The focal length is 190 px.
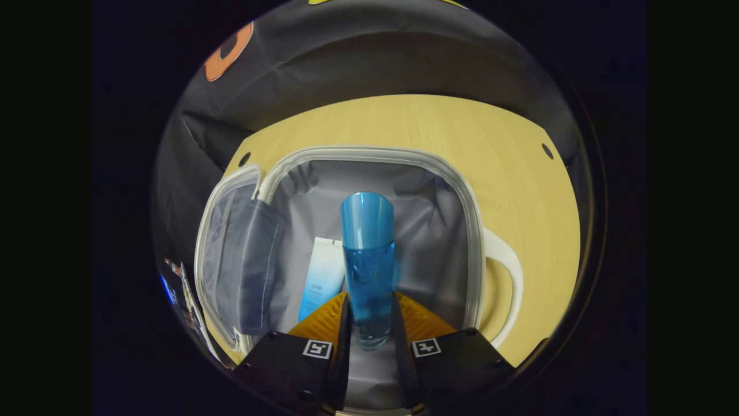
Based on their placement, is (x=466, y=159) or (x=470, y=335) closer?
(x=470, y=335)

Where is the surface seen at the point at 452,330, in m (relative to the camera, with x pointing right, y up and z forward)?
(0.048, -0.067, 0.082)

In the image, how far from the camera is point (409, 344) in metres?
0.07

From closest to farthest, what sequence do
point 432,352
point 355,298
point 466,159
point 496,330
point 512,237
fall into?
point 432,352
point 355,298
point 496,330
point 512,237
point 466,159

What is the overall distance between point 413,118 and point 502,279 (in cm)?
34.7

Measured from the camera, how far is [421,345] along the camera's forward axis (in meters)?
0.07

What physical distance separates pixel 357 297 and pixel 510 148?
35.9cm

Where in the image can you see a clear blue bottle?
(367, 272)

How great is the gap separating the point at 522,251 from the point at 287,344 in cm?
27.2

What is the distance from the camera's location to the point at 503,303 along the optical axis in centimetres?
17.1

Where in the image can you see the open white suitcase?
(369,155)

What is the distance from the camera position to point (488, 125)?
26.8 cm

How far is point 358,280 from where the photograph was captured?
12.3 cm

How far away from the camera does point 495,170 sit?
0.23 meters

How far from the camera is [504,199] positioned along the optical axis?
0.21m

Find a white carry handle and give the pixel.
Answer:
(518, 279)

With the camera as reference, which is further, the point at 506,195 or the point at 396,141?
the point at 396,141

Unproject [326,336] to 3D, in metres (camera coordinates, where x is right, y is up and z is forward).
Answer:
(-0.023, -0.069, 0.084)

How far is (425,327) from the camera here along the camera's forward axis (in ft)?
0.29

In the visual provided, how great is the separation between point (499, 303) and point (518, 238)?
10.0 cm
